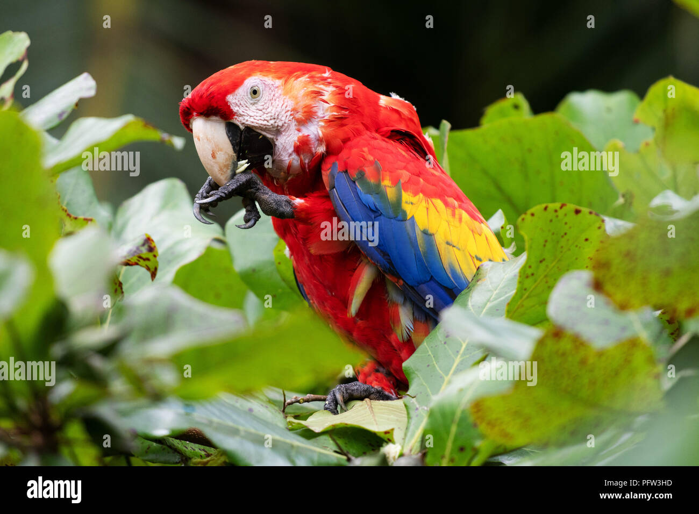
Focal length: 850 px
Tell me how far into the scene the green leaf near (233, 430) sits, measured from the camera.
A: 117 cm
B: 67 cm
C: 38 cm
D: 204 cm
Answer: B
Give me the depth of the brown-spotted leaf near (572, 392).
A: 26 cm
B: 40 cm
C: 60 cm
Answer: C
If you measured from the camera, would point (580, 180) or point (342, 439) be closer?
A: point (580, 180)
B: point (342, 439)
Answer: B
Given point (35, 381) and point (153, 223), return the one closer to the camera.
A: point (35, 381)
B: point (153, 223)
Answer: A
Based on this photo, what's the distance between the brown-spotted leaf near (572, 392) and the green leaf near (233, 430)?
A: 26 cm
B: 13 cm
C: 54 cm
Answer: A
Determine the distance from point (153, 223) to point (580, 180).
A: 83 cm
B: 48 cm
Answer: B
